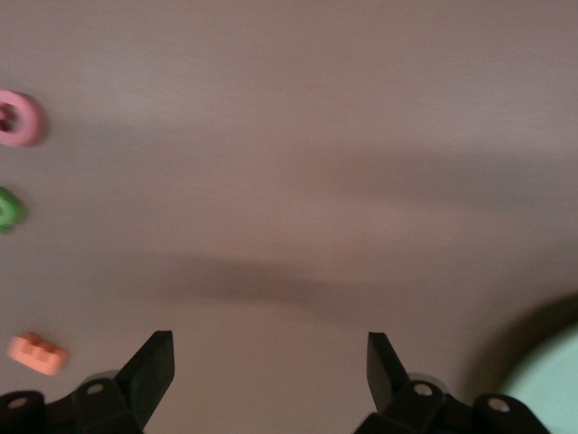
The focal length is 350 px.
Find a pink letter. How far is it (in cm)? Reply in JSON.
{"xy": [18, 119], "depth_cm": 21.8}
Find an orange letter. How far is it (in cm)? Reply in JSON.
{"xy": [38, 353], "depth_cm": 25.2}
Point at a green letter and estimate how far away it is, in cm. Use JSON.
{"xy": [7, 209], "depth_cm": 22.6}
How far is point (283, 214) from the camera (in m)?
0.224
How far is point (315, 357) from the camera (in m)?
0.248
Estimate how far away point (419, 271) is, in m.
0.228
